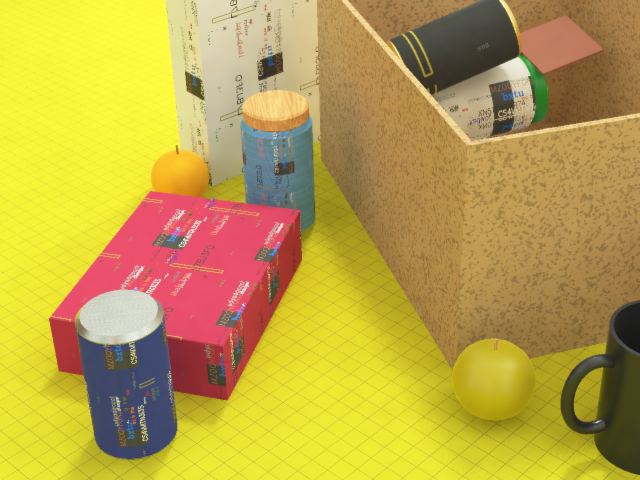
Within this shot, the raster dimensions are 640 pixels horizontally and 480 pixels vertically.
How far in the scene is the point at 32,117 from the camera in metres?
1.40

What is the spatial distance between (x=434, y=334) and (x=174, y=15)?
43.4 centimetres

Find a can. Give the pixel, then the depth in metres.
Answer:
(459,44), 1.106 metres

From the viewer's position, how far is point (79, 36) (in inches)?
63.56

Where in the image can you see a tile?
[557, 45]

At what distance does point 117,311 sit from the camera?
85.7 cm

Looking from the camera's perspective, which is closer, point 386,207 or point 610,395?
point 610,395

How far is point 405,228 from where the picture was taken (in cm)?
103.9

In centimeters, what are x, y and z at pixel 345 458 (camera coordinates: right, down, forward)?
(2.0, 17.0, 89.4)

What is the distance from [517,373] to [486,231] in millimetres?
113

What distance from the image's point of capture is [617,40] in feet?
3.94

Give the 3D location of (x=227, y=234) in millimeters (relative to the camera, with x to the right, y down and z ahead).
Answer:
(-86, -5, 1062)

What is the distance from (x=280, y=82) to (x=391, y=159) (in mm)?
258

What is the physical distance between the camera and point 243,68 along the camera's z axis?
3.977 ft

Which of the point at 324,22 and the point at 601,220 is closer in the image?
the point at 601,220

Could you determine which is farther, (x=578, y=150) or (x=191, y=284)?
(x=191, y=284)

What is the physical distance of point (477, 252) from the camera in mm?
913

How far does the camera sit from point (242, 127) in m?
1.11

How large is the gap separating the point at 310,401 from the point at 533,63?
17.82 inches
